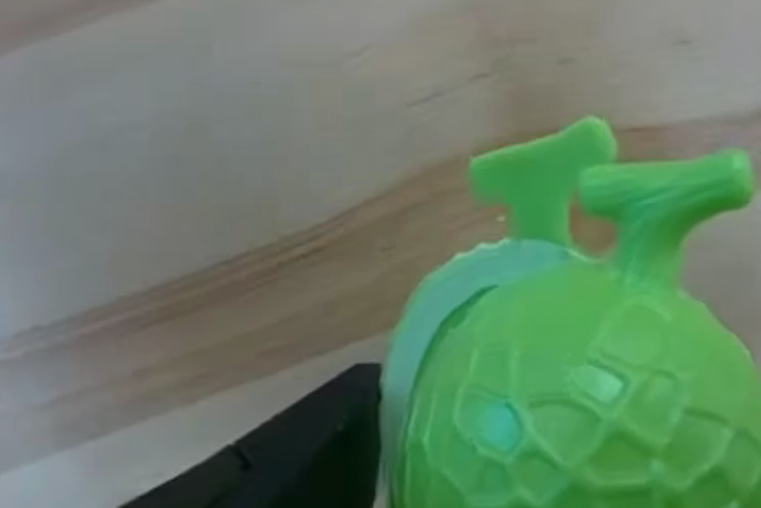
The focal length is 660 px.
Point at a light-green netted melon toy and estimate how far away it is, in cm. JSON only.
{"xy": [585, 460], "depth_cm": 6.3}
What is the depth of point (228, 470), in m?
0.068
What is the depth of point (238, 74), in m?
0.095
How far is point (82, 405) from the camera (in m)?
0.106
